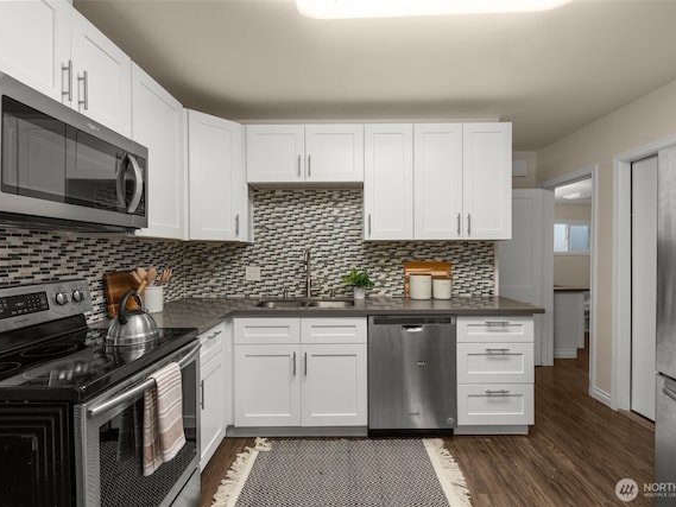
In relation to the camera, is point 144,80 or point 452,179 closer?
point 144,80

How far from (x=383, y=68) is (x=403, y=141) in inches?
26.7

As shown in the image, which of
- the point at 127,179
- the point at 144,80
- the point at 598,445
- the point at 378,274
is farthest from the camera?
the point at 378,274

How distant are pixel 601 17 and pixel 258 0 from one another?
1.63 metres

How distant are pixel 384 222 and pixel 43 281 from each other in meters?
2.08

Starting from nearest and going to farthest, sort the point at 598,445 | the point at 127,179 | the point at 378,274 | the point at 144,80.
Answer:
1. the point at 127,179
2. the point at 144,80
3. the point at 598,445
4. the point at 378,274

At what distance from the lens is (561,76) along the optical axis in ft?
8.10

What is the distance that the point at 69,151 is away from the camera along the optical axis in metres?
1.34

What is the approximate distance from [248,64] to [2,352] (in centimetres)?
187

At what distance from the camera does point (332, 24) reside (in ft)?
6.26

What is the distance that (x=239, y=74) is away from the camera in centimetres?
247

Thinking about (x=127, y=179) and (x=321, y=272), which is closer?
(x=127, y=179)

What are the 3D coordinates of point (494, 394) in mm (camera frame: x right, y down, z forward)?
(1049, 944, 2580)

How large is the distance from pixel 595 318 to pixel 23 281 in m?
3.98

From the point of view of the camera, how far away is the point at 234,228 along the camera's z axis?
288cm

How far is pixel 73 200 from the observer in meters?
1.35

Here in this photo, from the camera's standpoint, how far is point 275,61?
2.30 m

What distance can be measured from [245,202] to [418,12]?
71.9 inches

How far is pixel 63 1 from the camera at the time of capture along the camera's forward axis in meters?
1.48

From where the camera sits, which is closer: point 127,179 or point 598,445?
point 127,179

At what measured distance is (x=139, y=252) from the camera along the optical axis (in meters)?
2.65

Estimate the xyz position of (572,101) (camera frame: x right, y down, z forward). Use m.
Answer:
(1.77, -1.15, 2.91)

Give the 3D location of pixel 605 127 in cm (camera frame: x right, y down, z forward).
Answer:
(227, -107, 325)
